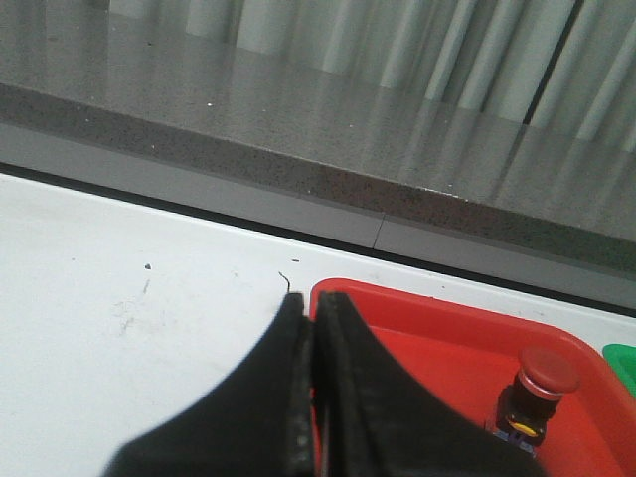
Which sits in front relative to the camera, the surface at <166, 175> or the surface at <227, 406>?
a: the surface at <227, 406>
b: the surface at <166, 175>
a
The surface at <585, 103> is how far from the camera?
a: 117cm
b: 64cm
a
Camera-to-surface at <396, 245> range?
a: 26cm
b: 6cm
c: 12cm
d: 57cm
d
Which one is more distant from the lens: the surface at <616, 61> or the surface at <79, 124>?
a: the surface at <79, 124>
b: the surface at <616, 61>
b
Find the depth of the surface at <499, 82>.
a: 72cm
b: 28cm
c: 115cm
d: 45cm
c
